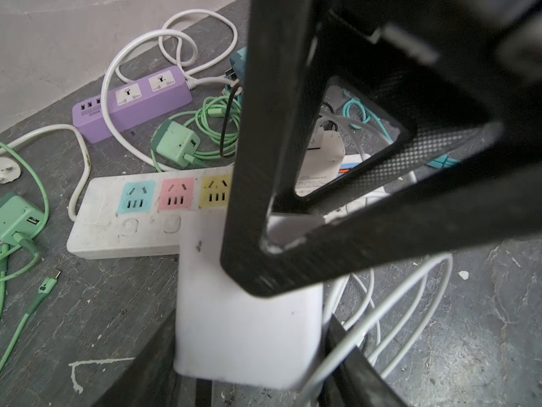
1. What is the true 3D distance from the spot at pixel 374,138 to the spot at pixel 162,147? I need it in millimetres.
253 millimetres
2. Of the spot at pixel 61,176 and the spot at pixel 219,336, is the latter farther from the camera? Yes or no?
no
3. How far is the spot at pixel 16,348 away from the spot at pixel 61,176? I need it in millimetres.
183 millimetres
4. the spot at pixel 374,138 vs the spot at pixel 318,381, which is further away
the spot at pixel 374,138
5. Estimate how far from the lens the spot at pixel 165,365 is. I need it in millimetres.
72 millimetres
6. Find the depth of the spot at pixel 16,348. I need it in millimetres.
189 millimetres
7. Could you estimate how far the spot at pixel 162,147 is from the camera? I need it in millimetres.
255 millimetres
